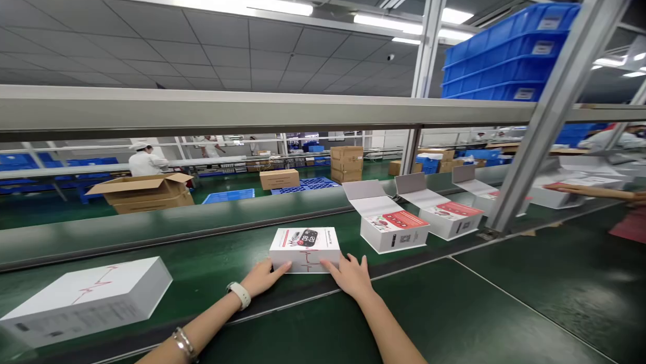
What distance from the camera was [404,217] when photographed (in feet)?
1.765

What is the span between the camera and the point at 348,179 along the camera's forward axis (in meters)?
3.089

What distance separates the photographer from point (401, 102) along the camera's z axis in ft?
0.822

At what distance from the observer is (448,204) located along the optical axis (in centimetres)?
64.5

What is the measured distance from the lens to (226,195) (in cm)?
145.6

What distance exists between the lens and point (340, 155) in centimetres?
292.9

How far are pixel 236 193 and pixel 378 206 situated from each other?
132.8 cm

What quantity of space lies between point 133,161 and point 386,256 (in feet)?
10.566

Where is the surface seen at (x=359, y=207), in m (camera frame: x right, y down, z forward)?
(0.127, 0.118, 0.590)

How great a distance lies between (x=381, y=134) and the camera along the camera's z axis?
216.17 inches

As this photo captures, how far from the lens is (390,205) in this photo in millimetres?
624

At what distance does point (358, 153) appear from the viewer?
115.86 inches

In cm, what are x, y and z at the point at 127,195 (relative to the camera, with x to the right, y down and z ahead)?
(-212.1, 18.9, 154.7)

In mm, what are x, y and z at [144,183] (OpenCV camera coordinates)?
(-1908, 18, 1545)
